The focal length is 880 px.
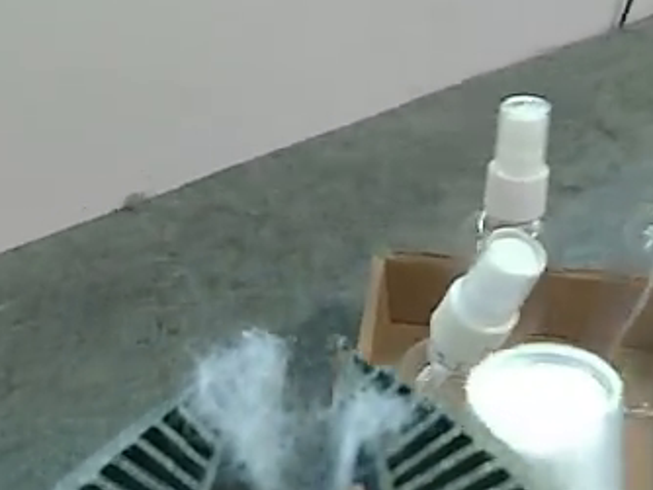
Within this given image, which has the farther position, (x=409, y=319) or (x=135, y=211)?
(x=135, y=211)

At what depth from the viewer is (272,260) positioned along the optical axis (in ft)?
1.531

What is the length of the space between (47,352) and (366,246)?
0.172m

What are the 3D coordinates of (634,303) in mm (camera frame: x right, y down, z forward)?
(134, 26, 389)

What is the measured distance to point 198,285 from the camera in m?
0.452

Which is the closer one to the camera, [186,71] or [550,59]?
[186,71]

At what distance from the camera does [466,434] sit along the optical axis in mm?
106

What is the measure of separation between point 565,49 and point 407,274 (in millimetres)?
317

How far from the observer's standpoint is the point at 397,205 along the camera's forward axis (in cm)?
50.4

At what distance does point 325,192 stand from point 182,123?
0.297 feet

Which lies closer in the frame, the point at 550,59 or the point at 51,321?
the point at 51,321

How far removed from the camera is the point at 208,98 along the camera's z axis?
0.496 m

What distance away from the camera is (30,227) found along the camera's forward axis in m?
0.476

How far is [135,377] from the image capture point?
404 mm

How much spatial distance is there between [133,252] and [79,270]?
3.0 cm

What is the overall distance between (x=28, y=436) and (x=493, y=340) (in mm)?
220

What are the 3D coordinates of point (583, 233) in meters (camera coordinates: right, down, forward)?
(0.140, -0.006, 0.486)

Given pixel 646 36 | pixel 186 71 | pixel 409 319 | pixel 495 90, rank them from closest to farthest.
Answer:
pixel 409 319 < pixel 186 71 < pixel 495 90 < pixel 646 36

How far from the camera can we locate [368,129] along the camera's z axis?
56.3 centimetres

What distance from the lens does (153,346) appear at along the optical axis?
16.50 inches

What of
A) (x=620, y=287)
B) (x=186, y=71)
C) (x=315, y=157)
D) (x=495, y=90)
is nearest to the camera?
(x=620, y=287)

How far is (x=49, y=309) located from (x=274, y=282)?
0.371 ft

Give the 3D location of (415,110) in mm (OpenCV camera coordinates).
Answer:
(59, -89, 582)
